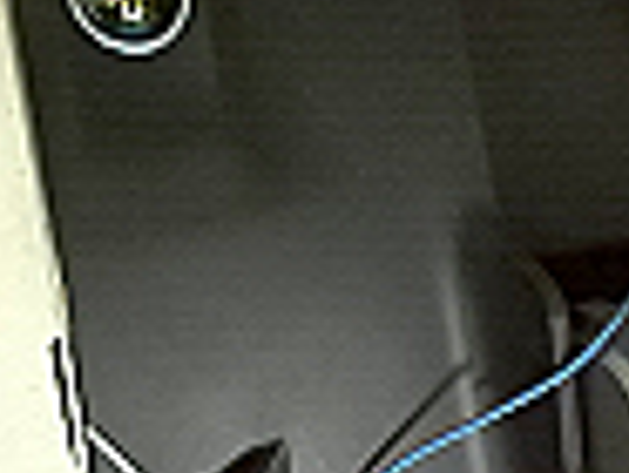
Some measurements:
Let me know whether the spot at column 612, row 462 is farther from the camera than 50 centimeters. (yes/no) No.
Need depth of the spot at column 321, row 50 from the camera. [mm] 313
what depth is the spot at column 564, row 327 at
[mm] 283
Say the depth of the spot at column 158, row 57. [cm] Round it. 30
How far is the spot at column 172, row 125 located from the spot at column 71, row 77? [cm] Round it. 5
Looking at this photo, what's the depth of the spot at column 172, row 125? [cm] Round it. 30
